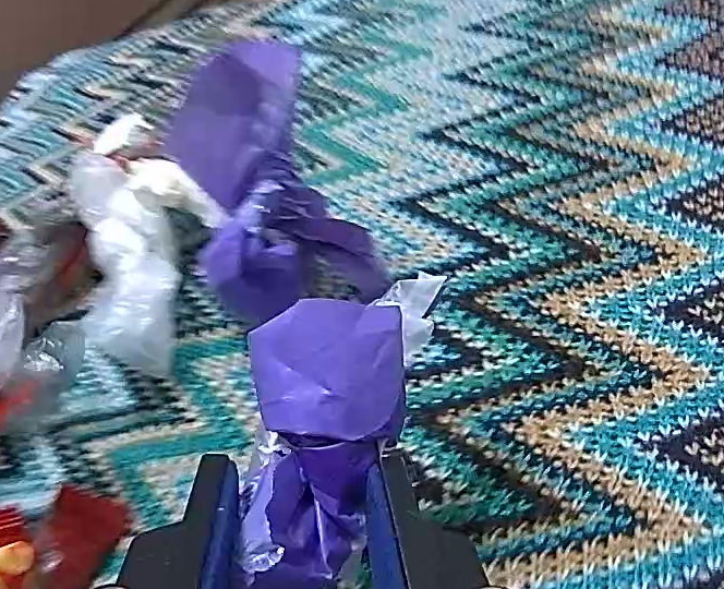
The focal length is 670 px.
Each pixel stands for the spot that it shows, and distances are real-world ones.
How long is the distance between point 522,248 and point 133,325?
13.5cm

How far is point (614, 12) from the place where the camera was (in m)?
0.29

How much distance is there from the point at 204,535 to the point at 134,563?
1.1 cm

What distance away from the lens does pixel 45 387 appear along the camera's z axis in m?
0.25

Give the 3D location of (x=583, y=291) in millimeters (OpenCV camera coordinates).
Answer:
(68, -1, 199)

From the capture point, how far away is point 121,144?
34.5 cm

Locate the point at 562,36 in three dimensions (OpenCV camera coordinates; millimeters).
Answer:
(97, -122, 296)

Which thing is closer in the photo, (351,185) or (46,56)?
(351,185)

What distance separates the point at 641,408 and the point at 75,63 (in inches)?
20.53

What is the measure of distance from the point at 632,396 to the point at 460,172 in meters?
0.12

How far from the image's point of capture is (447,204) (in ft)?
0.81

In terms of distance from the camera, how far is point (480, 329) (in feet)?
0.67

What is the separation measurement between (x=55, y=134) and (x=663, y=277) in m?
0.41

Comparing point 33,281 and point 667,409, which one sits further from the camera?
point 33,281

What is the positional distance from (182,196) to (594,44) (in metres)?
0.20

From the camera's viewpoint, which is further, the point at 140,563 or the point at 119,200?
the point at 119,200

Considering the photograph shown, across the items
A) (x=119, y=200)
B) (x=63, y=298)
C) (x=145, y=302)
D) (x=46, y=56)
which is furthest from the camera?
(x=46, y=56)

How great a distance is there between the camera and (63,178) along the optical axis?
37.8 centimetres

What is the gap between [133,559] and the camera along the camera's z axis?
86mm

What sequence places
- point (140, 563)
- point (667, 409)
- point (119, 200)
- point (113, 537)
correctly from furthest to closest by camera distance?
1. point (119, 200)
2. point (113, 537)
3. point (667, 409)
4. point (140, 563)

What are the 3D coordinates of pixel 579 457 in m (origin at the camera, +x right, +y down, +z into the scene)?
(0.057, 0.042, 0.164)

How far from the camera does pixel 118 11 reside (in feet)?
2.22

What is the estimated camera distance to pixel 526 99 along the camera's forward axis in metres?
0.27
